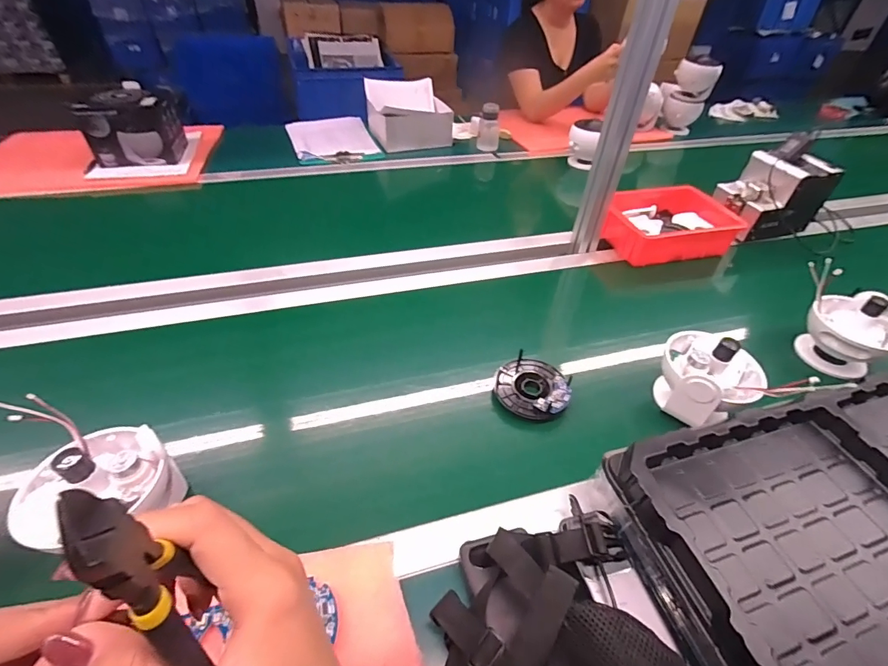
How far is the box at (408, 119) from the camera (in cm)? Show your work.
Edges: (367, 115), (453, 115)
True span ≈ 25.1 cm
Span in pixels = 453 − 367 = 86 px
Focal length ≈ 420 px
Depth = focal length × true span / span in pixels = 420 × 25.1 / 86 = 122.6 cm
